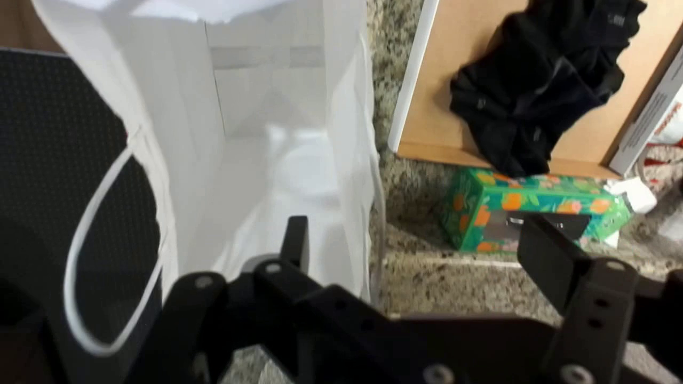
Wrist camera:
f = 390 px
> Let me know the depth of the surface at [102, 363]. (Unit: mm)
Somewhere near 2001mm.
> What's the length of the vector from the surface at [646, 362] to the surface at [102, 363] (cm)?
I get 226.9cm.
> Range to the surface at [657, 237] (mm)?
Maybe 793mm.
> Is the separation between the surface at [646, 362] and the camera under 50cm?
No.
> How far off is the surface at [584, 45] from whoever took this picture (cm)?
Approximately 51.5cm.
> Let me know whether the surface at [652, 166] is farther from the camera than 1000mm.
No.
